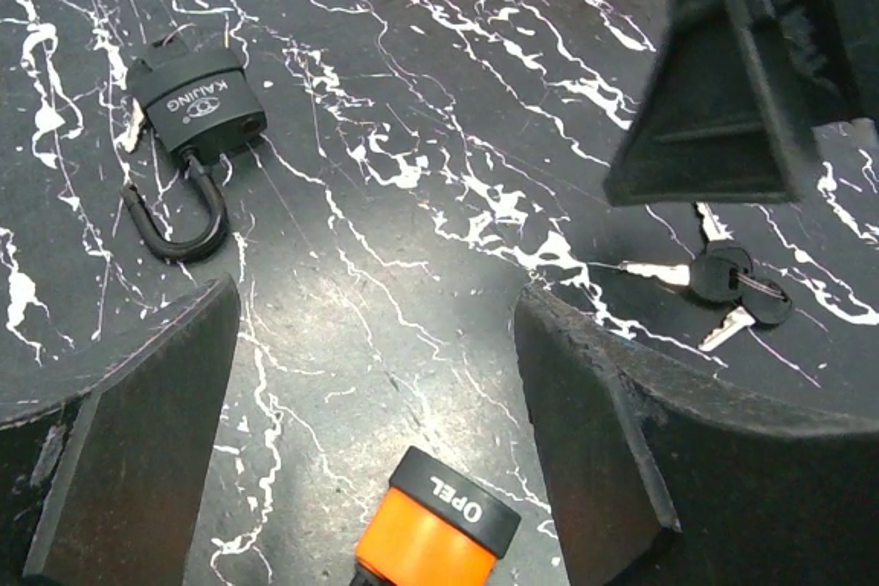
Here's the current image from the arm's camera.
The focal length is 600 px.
Moving the key @ (737, 319) over to the orange padlock @ (440, 531) requires a horizontal shift in the frame to the left.
The black padlock @ (202, 109), compared to the key @ (737, 319), appears on the left side in the image.
toward the black padlock @ (202, 109), the camera-relative depth direction for the orange padlock @ (440, 531): farther
Vertical direction of the key @ (737, 319) from the orange padlock @ (440, 531) in the frame: up
